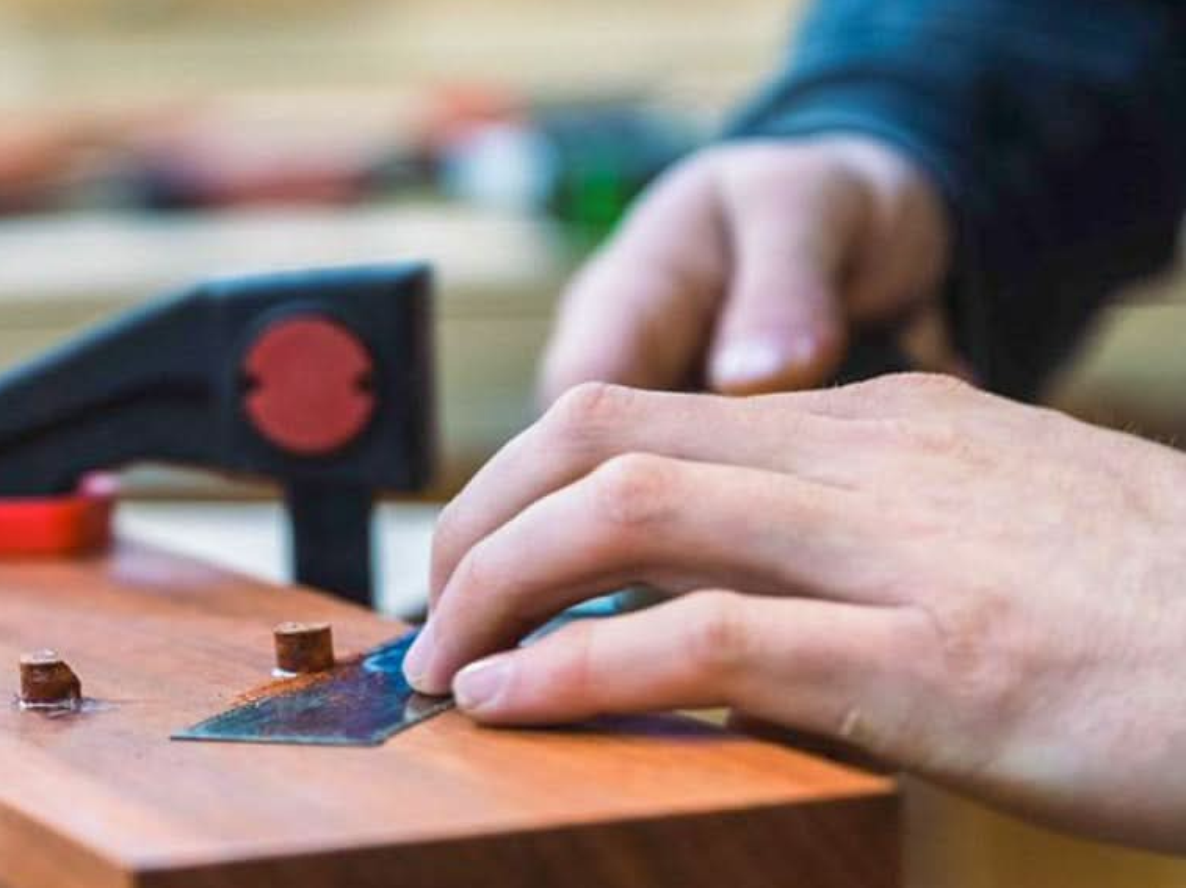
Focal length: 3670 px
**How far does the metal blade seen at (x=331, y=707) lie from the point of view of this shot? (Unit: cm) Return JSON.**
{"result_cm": 58.7}

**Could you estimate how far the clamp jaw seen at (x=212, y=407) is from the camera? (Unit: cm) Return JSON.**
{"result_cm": 69.7}

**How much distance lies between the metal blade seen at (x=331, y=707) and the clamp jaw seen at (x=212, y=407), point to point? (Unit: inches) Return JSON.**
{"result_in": 4.8}

